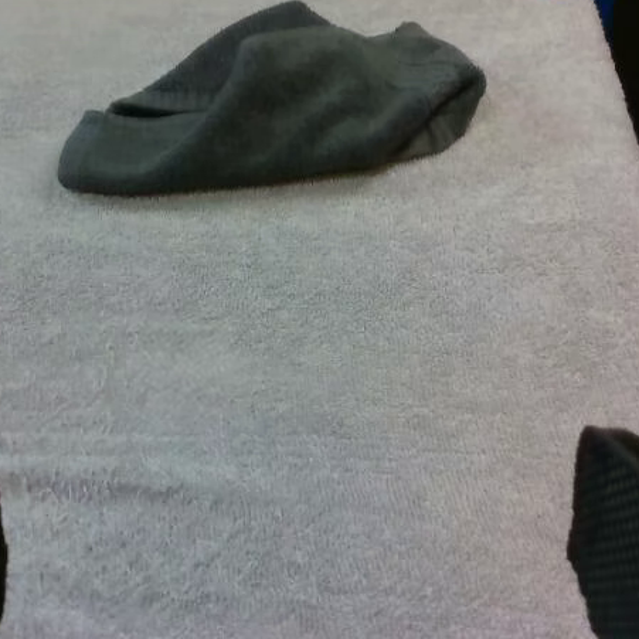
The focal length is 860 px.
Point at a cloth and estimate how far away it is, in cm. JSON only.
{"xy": [289, 97], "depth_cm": 48.9}
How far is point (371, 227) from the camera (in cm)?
45.9
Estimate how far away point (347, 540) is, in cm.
35.1
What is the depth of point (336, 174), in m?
0.487
